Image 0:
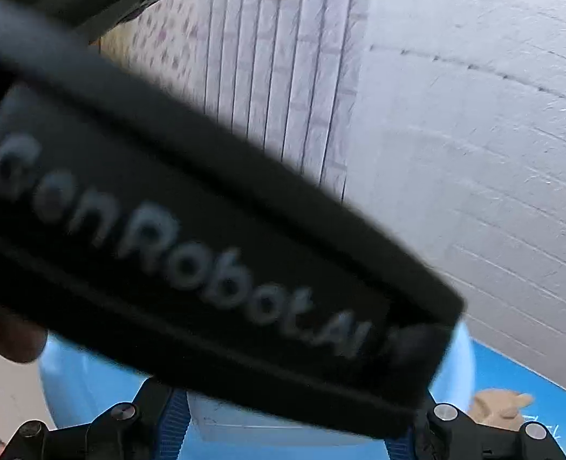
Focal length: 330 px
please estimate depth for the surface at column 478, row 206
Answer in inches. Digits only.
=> 24.6
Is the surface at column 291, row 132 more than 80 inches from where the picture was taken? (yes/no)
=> No
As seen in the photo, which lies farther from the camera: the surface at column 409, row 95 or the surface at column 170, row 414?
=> surface at column 409, row 95
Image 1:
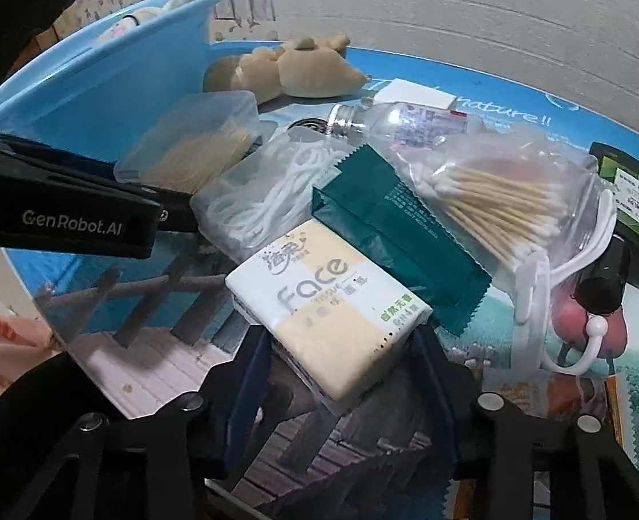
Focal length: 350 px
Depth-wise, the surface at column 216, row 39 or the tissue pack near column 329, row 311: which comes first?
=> tissue pack near column 329, row 311
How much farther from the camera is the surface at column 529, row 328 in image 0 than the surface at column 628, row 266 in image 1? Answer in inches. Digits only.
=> 18.7
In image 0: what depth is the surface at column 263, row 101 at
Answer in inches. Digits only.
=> 37.6
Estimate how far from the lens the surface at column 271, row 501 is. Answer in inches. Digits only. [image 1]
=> 3.9
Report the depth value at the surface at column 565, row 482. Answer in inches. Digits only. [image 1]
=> 2.0
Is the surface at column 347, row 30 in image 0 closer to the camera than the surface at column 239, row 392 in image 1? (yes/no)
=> No
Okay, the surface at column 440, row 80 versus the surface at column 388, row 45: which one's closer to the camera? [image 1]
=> surface at column 440, row 80
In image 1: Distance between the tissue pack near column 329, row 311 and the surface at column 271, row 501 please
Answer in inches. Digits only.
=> 2.8
